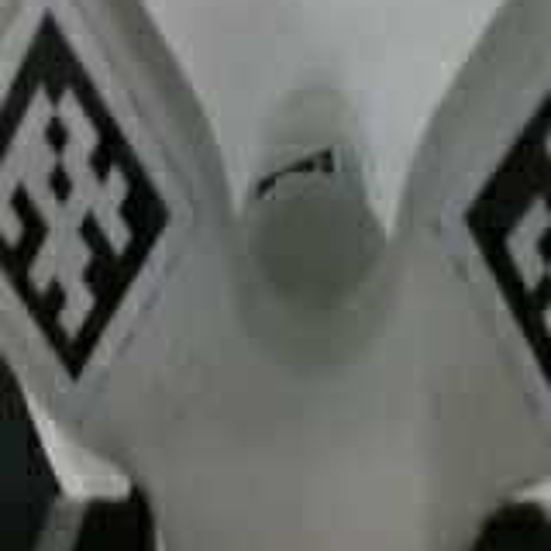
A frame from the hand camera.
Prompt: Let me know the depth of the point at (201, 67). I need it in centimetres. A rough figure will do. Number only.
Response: 16

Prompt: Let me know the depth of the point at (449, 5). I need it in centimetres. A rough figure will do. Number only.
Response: 15

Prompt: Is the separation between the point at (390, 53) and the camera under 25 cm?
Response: yes

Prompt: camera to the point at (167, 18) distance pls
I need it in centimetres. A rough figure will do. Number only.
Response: 16

